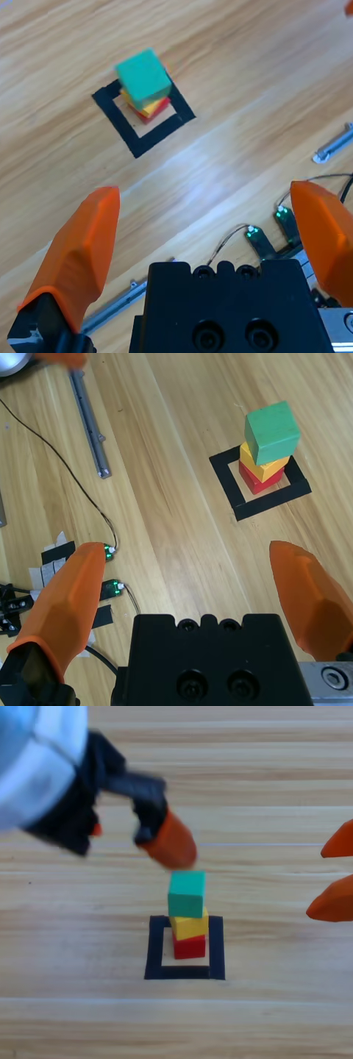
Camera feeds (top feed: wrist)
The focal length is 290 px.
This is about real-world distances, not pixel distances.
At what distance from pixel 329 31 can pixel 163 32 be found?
246 mm

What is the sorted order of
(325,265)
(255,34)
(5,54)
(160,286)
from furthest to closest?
1. (255,34)
2. (5,54)
3. (325,265)
4. (160,286)

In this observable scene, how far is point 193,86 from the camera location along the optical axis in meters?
0.40

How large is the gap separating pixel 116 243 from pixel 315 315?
35.9 centimetres

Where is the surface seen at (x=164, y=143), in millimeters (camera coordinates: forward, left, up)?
(402, 16, 45)

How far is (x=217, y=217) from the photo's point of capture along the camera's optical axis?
1.349 feet

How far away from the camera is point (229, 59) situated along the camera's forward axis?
0.41 meters

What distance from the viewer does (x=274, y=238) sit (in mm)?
420

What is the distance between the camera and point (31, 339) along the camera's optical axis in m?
0.07

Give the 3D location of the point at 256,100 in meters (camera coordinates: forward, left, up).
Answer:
(0.411, -0.115, 0.109)

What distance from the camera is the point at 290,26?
1.354ft

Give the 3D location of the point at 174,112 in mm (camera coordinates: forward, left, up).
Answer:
(402, 2, 89)

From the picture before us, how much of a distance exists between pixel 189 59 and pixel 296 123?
0.18 meters

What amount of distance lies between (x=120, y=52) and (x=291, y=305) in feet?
1.29

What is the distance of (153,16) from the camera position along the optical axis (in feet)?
1.29

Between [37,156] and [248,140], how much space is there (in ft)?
0.94

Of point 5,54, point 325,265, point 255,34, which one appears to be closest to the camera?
point 325,265

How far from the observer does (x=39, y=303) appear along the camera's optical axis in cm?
7.7

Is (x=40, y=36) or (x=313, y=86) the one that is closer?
(x=40, y=36)

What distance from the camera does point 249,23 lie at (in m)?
0.41

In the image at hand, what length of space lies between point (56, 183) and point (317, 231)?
35.4 cm

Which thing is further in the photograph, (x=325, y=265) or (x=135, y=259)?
(x=135, y=259)

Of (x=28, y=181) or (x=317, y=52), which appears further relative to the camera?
(x=317, y=52)
